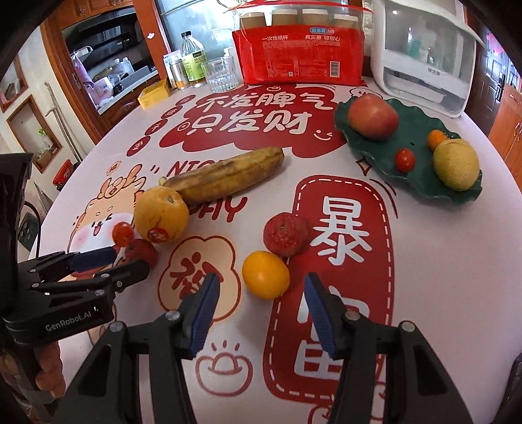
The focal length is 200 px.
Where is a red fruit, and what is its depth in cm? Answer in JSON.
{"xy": [285, 233], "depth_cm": 14.4}
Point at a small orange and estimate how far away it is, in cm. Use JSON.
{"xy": [265, 273], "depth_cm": 12.9}
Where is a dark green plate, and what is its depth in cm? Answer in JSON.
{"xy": [416, 124], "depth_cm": 22.9}
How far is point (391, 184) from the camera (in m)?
0.18
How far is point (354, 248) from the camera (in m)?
0.15
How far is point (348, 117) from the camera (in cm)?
21.7
